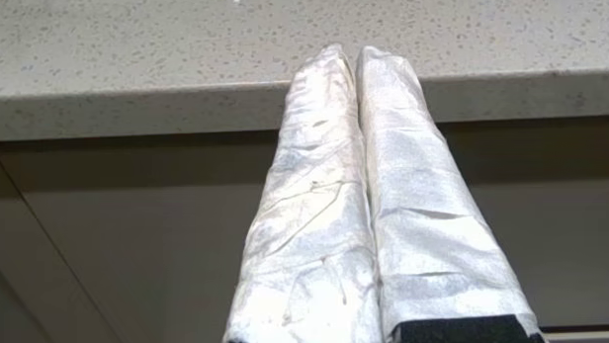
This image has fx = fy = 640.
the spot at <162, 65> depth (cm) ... 36
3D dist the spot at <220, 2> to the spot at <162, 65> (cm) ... 6
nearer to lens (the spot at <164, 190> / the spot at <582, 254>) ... spot at <164, 190>
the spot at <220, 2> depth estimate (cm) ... 39
